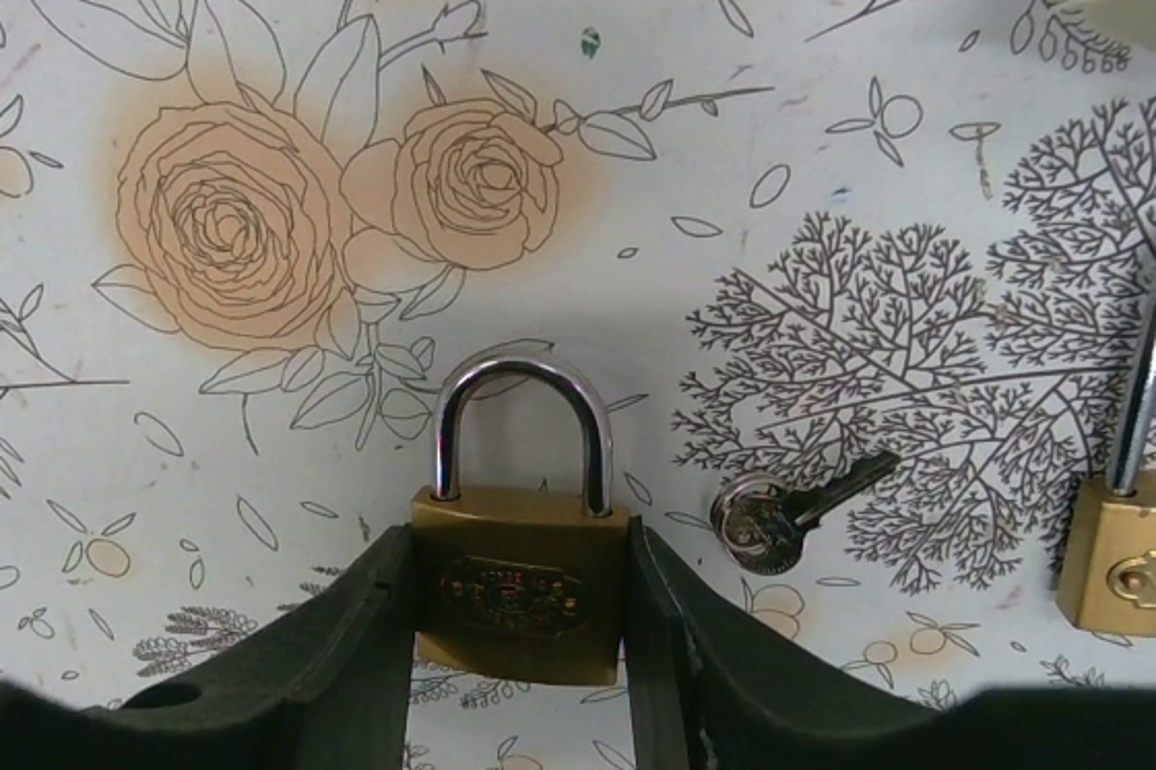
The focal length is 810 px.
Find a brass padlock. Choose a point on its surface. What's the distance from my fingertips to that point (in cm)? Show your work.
Where the fingertips would meet: pixel (523, 547), depth ≈ 14.9 cm
Brass padlock: pixel (519, 566), depth ≈ 13.5 cm
Forward = object depth − fingertip depth = 13.5 − 14.9 = -1.4 cm
Right of the fingertips ≈ -0.1 cm
Down from the fingertips ≈ 0.1 cm
Total distance = √(forward² + right² + down²) = √((-1.4)² + (-0.1)² + 0.1²) = 1.4 cm
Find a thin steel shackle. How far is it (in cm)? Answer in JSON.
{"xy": [486, 366], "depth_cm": 13.0}
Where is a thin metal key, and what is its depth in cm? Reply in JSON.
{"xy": [762, 521], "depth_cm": 14.4}
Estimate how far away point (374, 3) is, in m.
0.115
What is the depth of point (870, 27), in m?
0.111
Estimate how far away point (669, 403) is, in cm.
13.9
